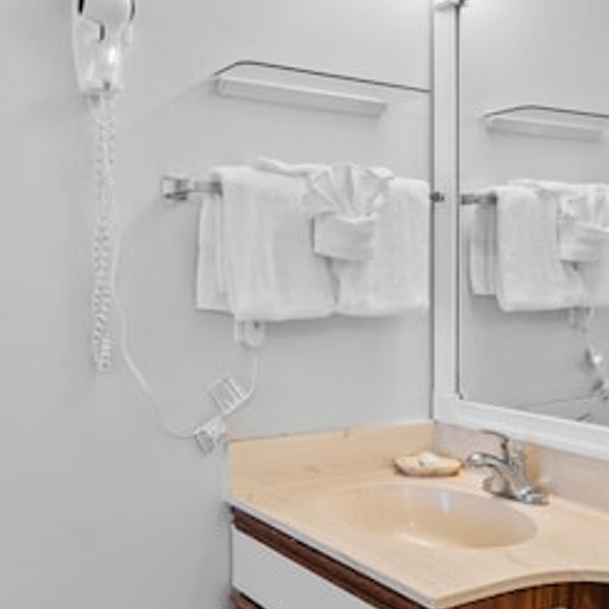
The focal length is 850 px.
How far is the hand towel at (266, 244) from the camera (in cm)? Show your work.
Edges: (265, 168), (265, 323)
Actual size ≈ 31.9 cm
Size in the image = 323 - 168 = 155 px
Distance from the camera = focal length × actual size / size in the image = 850 × 31.9 / 155 = 174.9 cm
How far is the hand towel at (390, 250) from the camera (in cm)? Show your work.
Edges: (390, 177), (390, 317)
Actual size ≈ 31.3 cm
Size in the image = 317 - 177 = 140 px
Distance from the camera = focal length × actual size / size in the image = 850 × 31.3 / 140 = 190.0 cm
